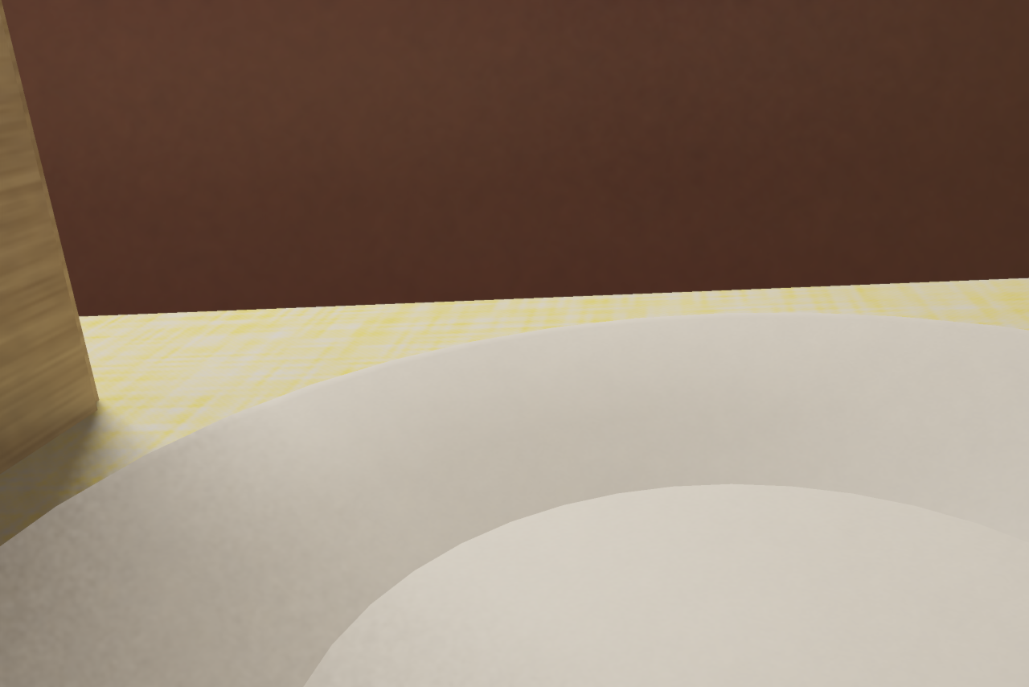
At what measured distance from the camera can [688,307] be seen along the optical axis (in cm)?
24.7

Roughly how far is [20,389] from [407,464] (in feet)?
0.311

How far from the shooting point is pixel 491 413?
0.510 feet

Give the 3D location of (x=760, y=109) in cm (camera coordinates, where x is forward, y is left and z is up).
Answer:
(41.8, -10.7, 10.2)

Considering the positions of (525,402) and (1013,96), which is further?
(1013,96)

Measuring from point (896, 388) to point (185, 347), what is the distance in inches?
7.05

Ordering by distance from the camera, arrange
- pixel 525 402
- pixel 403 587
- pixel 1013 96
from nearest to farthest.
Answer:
pixel 403 587
pixel 525 402
pixel 1013 96

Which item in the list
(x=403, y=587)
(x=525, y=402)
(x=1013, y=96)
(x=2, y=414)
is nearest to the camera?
(x=403, y=587)

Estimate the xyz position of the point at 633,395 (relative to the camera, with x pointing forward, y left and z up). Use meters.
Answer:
(0.159, -0.020, -0.009)

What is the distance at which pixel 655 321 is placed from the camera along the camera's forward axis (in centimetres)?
17.3

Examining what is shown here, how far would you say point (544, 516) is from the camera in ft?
0.458

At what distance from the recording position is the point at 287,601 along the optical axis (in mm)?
118

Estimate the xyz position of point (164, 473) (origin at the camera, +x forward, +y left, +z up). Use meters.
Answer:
(0.132, 0.048, -0.018)

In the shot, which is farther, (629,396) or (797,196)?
(797,196)

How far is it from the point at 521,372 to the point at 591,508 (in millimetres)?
32

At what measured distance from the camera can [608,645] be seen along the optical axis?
0.360ft

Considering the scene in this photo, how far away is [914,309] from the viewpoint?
230 millimetres

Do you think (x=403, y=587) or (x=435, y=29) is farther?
(x=435, y=29)

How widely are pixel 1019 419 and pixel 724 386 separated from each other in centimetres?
4.3

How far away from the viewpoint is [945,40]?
1.305 ft

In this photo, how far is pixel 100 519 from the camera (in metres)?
0.121

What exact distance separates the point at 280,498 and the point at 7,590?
0.119ft

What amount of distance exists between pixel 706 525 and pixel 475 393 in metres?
0.045
